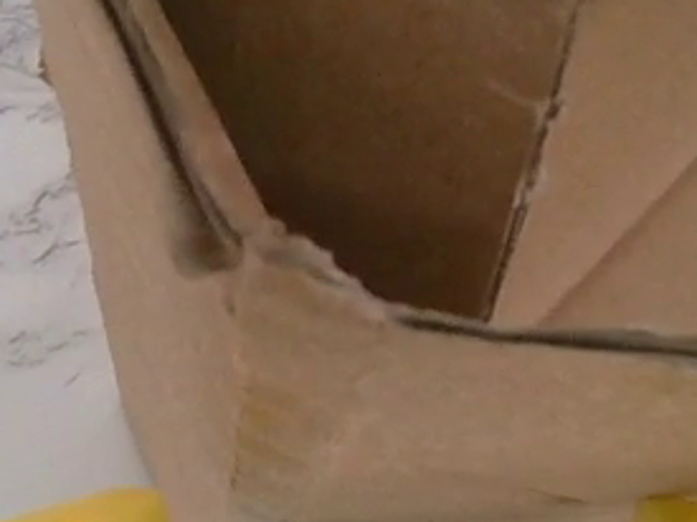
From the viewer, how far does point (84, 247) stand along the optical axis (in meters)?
0.21

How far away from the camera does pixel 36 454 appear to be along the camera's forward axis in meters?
0.19

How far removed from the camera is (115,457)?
197 millimetres

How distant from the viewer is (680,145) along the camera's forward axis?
25.3cm

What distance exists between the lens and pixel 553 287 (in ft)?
0.74

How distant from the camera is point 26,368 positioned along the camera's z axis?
199 millimetres

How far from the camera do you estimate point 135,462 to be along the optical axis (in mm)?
197
